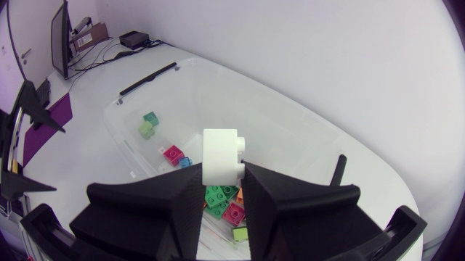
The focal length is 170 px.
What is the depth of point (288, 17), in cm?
35.7
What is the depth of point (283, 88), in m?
0.507
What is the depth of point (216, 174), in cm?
9.1
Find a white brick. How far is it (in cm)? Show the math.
Location: (219, 155)
Endpoints: (223, 129), (223, 185)
Span in the image = 185 - 129 = 56 px
Actual span ≈ 3.3 cm
Distance = focal length * actual span / span in the image = 170 * 3.3 / 56 = 10.0 cm
